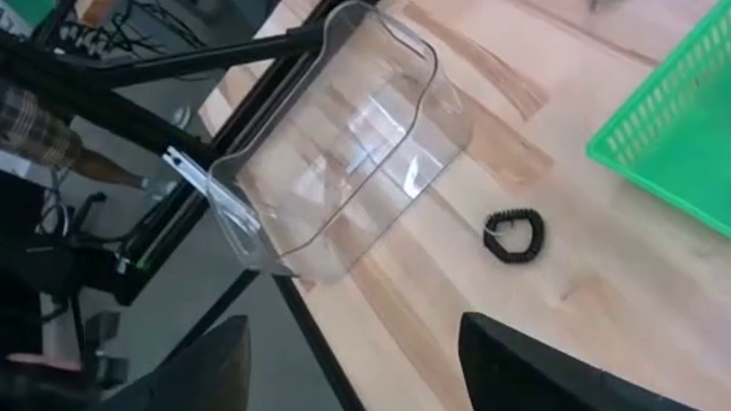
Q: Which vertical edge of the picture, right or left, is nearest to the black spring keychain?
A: Right.
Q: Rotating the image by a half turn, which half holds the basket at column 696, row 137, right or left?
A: Left.
